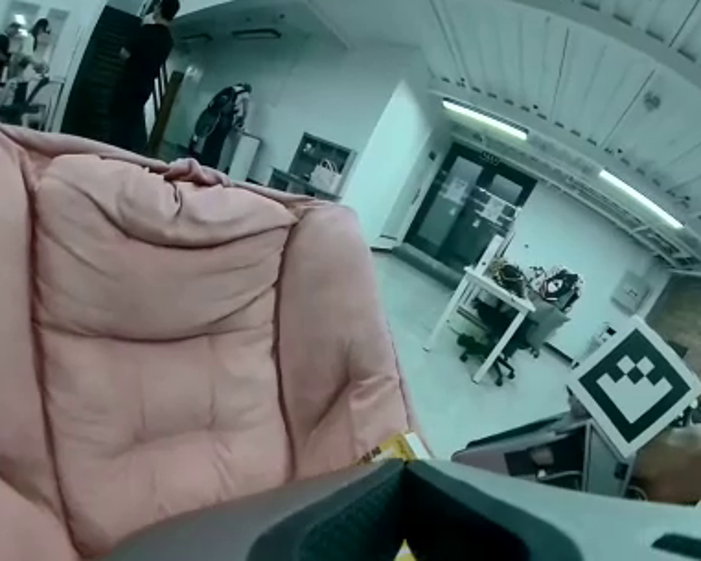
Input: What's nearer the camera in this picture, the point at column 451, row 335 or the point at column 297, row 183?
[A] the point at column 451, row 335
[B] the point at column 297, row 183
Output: [A] the point at column 451, row 335
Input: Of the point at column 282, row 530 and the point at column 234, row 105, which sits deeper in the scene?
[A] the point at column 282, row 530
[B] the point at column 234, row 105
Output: [B] the point at column 234, row 105
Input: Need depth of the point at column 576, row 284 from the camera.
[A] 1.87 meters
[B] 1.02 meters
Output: [A] 1.87 meters
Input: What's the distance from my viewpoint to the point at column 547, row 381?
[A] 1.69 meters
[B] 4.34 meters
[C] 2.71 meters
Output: [C] 2.71 meters
